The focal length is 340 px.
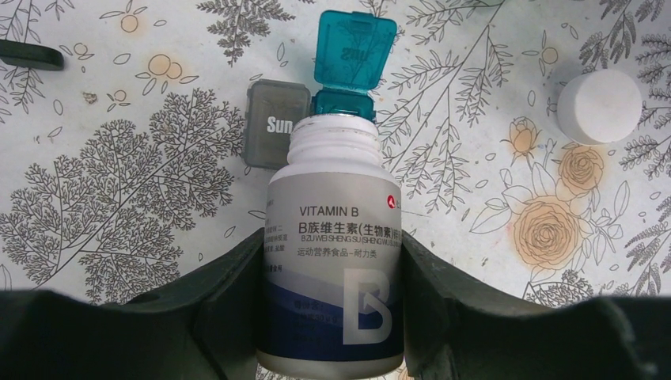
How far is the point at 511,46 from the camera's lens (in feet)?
0.601

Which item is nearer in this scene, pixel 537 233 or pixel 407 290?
pixel 407 290

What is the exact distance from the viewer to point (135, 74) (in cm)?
16.7

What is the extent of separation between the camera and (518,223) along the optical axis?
187 mm

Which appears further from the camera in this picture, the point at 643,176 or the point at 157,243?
the point at 643,176

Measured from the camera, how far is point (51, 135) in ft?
0.541

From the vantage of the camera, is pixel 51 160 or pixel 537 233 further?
pixel 537 233

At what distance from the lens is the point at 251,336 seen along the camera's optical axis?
10.8 cm

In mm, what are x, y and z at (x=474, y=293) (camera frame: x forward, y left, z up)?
(79, -32, -23)

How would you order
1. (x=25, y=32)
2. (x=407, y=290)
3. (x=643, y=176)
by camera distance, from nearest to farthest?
(x=407, y=290) → (x=25, y=32) → (x=643, y=176)

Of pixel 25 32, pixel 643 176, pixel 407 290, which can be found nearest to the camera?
pixel 407 290

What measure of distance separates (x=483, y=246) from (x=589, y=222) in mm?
64

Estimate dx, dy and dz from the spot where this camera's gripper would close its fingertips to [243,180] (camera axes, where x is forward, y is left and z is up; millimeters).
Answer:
(24, 46, 25)

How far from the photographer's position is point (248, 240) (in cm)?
12.5

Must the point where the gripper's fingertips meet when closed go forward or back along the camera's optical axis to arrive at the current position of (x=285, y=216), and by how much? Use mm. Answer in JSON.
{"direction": "back", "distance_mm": 41}

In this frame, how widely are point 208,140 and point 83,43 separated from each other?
76 mm

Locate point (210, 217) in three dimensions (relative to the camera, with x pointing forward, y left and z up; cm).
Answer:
(17.3, 6.4, -1.2)

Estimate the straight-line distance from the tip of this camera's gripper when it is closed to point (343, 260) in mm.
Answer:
49

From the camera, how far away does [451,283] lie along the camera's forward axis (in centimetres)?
8.7

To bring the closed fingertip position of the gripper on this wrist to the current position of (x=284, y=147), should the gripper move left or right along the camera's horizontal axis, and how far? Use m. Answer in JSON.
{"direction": "left", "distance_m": 0.021}

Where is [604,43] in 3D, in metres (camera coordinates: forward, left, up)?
(0.188, -0.149, 0.084)

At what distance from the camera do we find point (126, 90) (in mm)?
167

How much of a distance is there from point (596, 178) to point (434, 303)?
16.6 cm

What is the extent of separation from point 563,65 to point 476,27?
5.4 cm

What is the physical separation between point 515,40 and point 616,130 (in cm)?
7.1

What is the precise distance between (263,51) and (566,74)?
166 mm

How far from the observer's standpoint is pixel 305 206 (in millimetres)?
106
